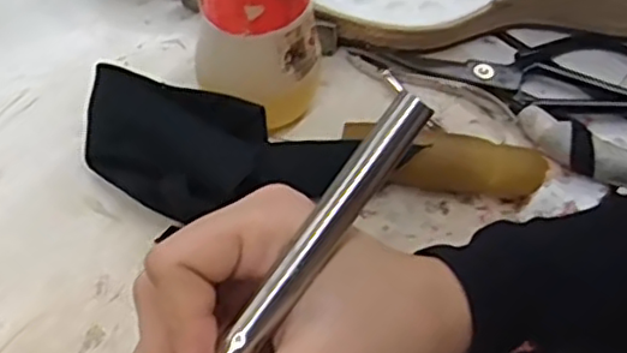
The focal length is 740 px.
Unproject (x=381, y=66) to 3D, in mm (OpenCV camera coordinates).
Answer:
(40, -64, 422)

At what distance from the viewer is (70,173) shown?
14.85 inches

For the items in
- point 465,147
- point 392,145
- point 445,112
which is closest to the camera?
point 392,145

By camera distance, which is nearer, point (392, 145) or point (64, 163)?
point (392, 145)

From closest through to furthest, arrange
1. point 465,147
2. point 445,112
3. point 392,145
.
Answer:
point 392,145 → point 465,147 → point 445,112

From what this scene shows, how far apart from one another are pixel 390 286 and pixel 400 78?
7.71 inches

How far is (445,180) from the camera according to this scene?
373 millimetres

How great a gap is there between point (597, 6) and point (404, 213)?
178 millimetres

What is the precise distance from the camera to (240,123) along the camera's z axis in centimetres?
35.8

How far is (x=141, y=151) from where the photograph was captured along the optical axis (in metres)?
0.355

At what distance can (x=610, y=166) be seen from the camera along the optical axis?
1.248 feet

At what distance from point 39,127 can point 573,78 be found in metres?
0.298

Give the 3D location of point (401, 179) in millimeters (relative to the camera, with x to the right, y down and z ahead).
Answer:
(45, 1, 376)

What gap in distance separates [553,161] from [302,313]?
0.694ft

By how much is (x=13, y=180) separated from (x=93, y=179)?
3.9 cm

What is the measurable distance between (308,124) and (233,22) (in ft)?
0.283

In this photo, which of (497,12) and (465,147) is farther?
(497,12)

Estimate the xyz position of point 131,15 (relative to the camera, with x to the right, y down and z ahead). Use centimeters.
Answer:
(-11.0, -9.8, 44.7)

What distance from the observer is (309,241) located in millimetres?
228

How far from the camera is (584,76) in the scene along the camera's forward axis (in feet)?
1.384

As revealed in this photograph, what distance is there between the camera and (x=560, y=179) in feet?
1.281

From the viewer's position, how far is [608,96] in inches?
16.36

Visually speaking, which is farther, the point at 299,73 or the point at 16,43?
the point at 16,43
